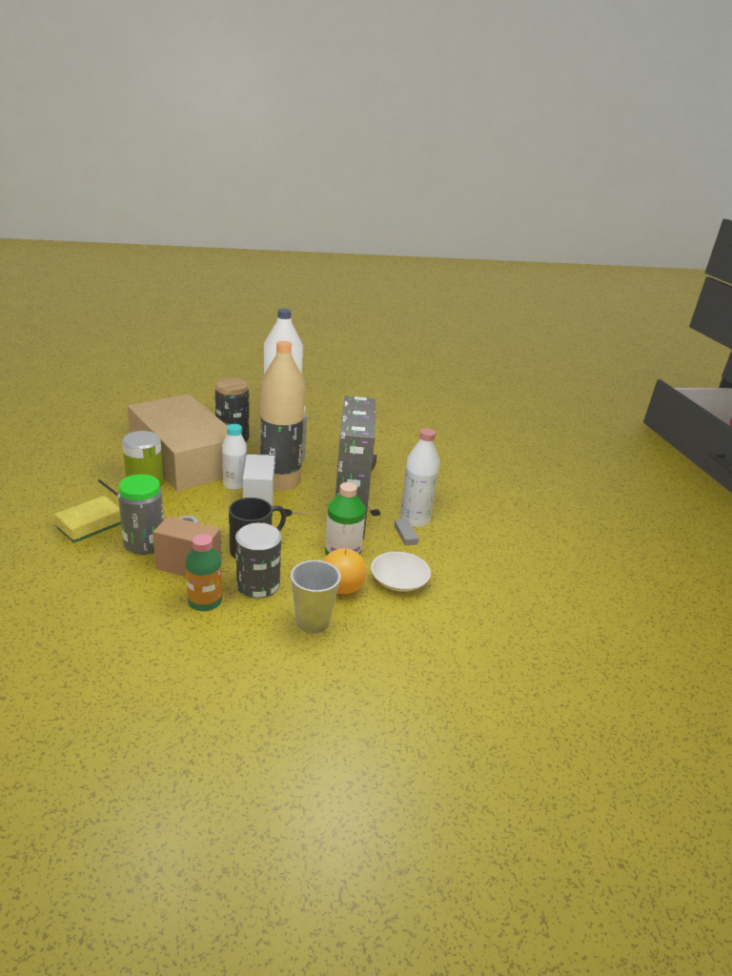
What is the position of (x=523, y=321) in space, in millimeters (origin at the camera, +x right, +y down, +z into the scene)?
(630, -664, 2699)

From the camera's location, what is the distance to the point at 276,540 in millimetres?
1101

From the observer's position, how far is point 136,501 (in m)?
1.154

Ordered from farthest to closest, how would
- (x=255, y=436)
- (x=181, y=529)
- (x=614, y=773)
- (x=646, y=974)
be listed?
1. (x=255, y=436)
2. (x=181, y=529)
3. (x=614, y=773)
4. (x=646, y=974)

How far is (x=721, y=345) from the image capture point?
2657mm

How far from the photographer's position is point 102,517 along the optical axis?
4.093ft

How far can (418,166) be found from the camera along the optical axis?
333.4 centimetres

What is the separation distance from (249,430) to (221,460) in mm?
197

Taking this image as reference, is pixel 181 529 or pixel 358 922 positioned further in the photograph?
pixel 181 529

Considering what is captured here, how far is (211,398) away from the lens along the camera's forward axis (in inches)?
71.22

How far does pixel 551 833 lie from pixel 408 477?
68.7cm

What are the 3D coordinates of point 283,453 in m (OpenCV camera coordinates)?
(-0.170, -0.072, 1.396)

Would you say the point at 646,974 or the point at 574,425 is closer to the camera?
the point at 646,974

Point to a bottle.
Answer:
(203,575)

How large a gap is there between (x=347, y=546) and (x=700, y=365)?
5.903ft

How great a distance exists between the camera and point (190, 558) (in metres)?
1.063

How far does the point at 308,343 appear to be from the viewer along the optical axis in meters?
2.252

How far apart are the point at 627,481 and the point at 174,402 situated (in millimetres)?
1083
